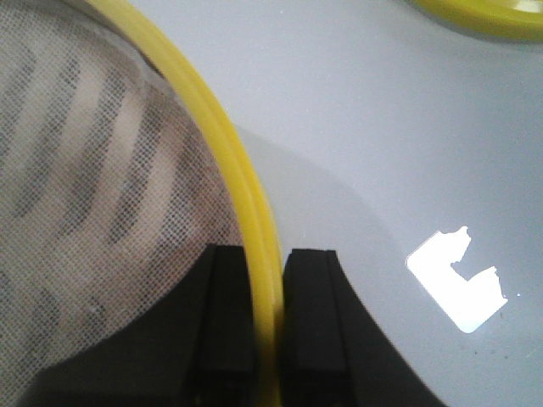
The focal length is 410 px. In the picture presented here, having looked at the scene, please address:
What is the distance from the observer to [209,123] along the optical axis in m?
0.099

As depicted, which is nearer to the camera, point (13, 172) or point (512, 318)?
point (13, 172)

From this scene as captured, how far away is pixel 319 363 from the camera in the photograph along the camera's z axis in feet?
0.233

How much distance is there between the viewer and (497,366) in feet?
0.691

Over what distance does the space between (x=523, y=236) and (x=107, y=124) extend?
0.680 ft

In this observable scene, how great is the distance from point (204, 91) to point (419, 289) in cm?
16.6

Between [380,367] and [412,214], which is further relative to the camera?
[412,214]

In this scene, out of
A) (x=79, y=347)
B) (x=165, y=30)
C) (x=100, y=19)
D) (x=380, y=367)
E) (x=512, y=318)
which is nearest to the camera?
(x=380, y=367)

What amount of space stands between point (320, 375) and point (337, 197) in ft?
0.513

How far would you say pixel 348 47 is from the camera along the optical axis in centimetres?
23.1

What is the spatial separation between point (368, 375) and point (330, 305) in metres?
0.020

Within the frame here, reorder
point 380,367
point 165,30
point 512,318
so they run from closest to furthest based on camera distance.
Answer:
1. point 380,367
2. point 512,318
3. point 165,30

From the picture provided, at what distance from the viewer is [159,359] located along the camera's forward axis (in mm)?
66

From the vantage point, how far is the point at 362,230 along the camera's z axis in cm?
22.0

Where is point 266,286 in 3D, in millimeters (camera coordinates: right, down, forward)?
(-1, 22, 92)

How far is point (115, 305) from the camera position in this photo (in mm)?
145

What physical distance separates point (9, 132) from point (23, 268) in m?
0.048

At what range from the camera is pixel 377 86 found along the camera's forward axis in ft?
0.749

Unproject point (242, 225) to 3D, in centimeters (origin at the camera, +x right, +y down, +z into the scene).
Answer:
(-0.7, 0.9, 9.5)

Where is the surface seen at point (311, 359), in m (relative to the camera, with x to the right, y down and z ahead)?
(0.007, 0.030, 0.072)

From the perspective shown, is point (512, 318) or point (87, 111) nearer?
point (87, 111)

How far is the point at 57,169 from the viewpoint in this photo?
149 millimetres

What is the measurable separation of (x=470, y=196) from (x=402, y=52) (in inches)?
3.39
